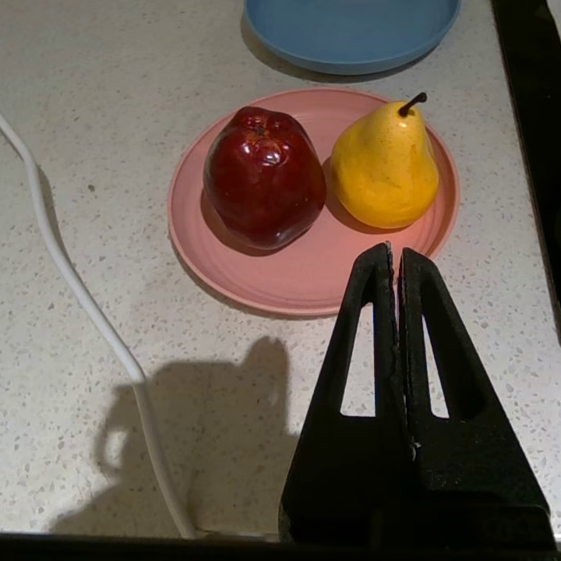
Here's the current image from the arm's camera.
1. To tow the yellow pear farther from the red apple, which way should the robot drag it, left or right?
right
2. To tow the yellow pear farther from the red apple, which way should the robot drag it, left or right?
right
